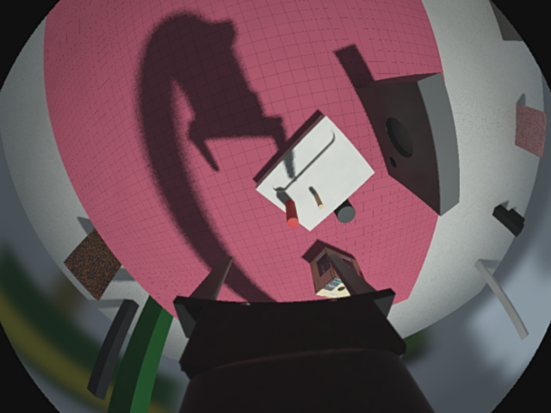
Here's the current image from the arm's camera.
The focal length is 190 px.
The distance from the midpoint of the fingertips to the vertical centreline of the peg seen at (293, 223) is 0.5 in.
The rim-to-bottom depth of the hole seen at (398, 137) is 0.3 in.
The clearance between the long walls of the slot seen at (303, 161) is 0.7 in.
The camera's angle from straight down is 30 deg.
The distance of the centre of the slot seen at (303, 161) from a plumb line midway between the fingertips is 2.2 in.
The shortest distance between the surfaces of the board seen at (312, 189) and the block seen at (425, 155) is 1.0 in.
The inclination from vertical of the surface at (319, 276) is 0 deg.
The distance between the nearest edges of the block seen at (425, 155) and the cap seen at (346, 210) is 2.6 in.
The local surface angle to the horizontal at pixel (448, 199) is 0 deg.
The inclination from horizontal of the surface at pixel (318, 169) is 0 deg.
